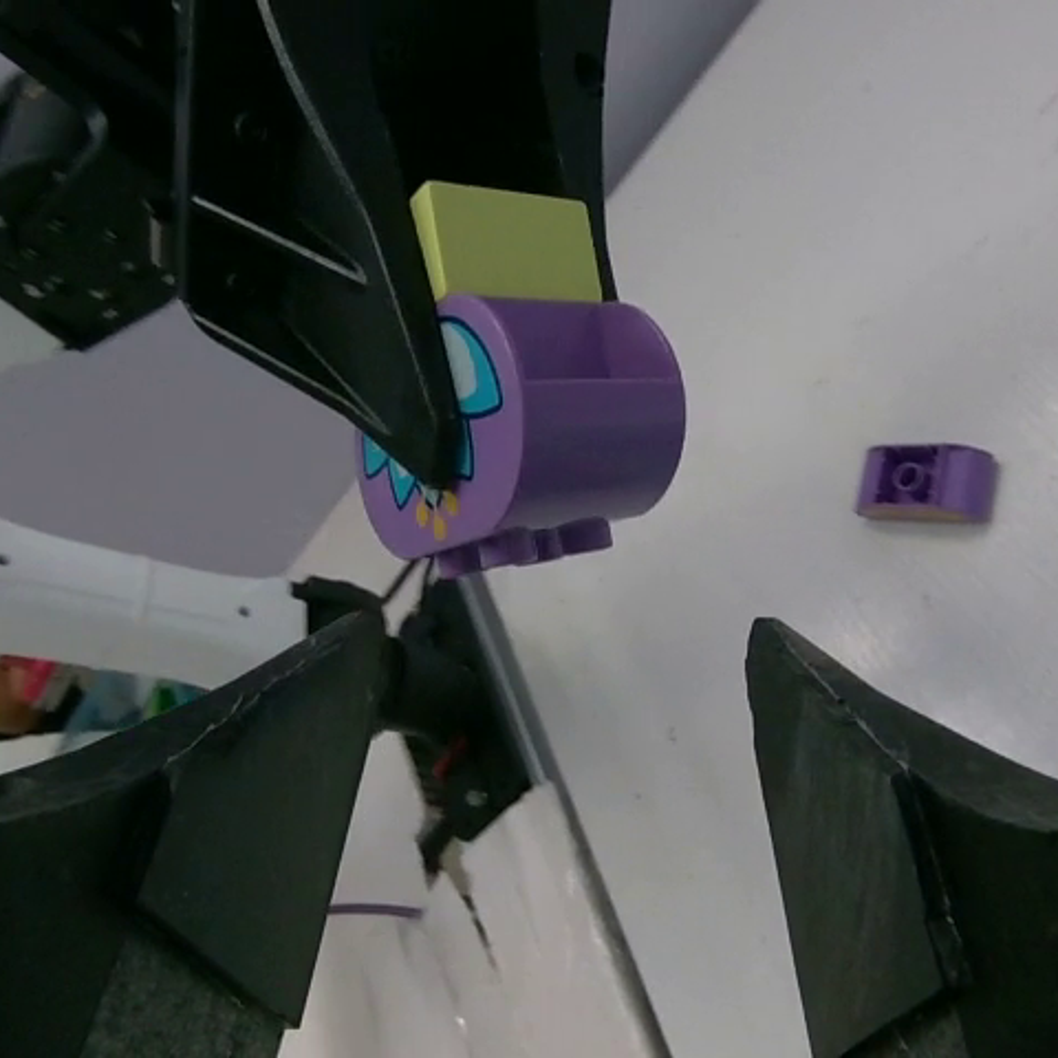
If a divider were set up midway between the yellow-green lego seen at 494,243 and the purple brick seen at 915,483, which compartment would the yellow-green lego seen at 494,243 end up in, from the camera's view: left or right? left
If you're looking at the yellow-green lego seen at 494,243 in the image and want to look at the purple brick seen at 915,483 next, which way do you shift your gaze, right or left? right
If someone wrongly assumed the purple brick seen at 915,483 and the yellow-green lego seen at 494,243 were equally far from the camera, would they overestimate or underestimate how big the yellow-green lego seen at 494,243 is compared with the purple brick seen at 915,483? overestimate
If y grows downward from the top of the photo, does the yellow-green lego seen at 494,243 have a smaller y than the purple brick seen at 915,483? yes
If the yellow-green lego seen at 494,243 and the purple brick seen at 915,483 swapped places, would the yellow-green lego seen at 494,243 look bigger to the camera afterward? no
